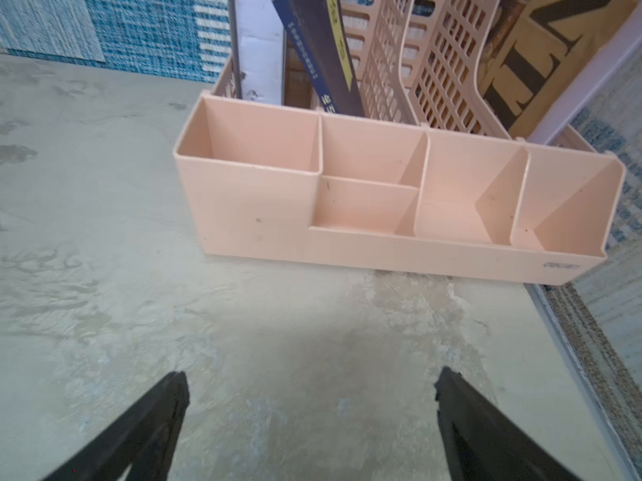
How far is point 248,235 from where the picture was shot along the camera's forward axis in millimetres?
202

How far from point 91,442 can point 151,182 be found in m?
0.251

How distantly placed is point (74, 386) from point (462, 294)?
0.293 m

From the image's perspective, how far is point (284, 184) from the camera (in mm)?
166

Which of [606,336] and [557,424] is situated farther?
[606,336]

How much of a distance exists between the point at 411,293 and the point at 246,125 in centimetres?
18.8

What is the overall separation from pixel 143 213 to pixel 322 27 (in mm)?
208

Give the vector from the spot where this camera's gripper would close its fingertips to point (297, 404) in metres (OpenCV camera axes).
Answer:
(-0.013, 0.048, 0.077)

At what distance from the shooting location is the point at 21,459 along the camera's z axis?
134 millimetres

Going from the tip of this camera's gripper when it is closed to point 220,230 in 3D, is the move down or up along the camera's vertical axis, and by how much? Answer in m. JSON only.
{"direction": "up", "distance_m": 0.057}

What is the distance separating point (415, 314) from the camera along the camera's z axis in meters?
0.229

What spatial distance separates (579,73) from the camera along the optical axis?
7.71 inches

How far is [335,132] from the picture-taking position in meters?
0.205

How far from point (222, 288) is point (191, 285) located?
2.4 cm

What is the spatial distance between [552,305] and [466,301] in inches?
3.64

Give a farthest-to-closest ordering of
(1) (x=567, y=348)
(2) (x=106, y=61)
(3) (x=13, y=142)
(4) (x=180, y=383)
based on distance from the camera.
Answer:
(2) (x=106, y=61) → (3) (x=13, y=142) → (1) (x=567, y=348) → (4) (x=180, y=383)

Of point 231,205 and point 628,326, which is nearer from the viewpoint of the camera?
point 231,205

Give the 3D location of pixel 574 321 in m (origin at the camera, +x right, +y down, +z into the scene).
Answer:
(0.234, 0.070, 0.258)

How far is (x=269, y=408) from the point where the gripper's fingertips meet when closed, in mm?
92

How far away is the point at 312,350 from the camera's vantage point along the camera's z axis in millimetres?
195

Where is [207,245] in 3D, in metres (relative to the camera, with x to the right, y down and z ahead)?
(-0.091, 0.004, 0.212)

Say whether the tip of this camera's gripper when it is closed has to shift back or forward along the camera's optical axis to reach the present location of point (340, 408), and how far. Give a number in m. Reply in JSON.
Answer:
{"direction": "forward", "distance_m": 0.080}

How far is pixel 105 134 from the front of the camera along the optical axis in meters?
0.294

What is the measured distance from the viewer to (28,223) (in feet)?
0.698

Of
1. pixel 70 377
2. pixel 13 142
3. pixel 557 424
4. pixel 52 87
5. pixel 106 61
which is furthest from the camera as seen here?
pixel 106 61

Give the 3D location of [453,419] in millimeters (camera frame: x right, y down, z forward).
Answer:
(43, 55, 90)
